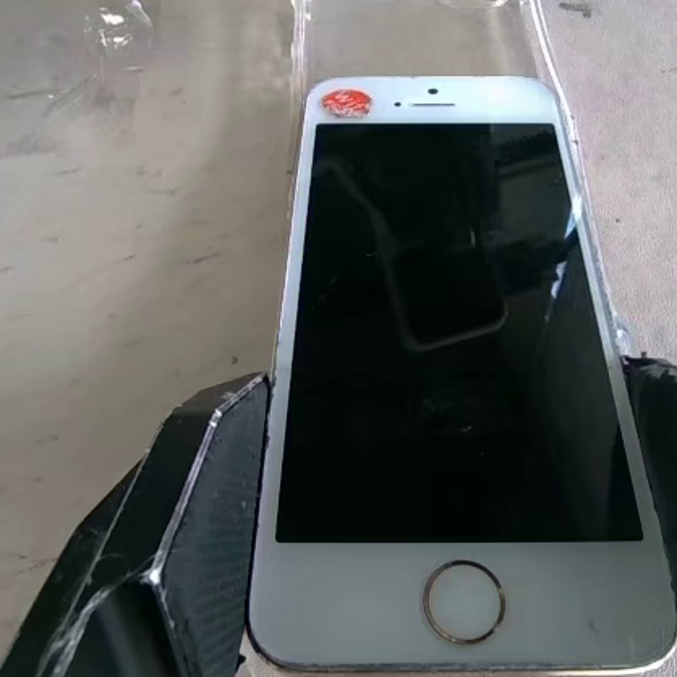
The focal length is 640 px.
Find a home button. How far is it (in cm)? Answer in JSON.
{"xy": [465, 600], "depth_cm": 8.3}
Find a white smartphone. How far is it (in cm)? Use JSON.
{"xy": [457, 523], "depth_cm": 8.8}
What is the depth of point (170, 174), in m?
0.147
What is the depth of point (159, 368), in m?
0.125
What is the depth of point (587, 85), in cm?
15.7
